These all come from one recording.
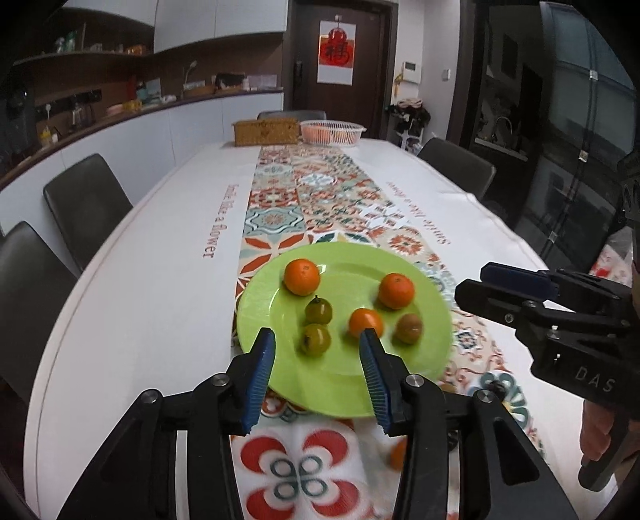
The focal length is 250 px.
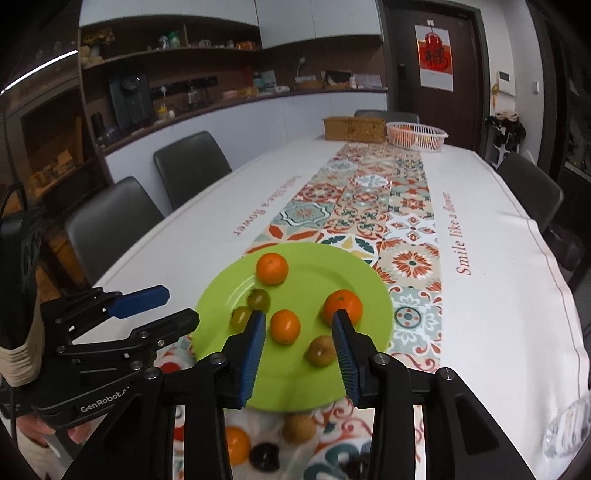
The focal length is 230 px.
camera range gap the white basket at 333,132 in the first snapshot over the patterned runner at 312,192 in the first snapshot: 342 mm
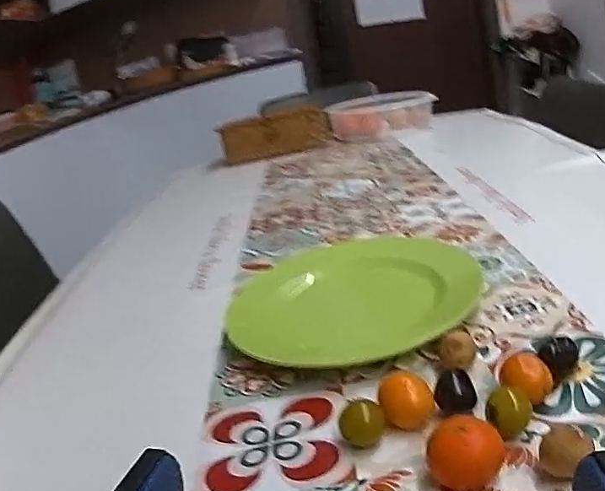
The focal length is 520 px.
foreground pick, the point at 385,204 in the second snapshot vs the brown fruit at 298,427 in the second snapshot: The brown fruit at 298,427 in the second snapshot
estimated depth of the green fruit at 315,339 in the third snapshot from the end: 202 mm
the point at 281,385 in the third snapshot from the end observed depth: 176 mm
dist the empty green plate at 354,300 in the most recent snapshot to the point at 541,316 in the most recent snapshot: 159 mm
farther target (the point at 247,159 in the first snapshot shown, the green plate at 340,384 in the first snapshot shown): The point at 247,159 in the first snapshot shown
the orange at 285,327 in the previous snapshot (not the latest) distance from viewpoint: 207 mm
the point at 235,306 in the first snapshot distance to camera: 259 mm
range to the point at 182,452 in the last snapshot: 314 mm
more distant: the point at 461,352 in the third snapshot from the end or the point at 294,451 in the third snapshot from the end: The point at 461,352 in the third snapshot from the end
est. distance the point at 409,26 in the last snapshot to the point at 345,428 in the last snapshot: 2522 mm
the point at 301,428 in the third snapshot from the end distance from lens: 166 mm
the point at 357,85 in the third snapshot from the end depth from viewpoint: 1804 mm
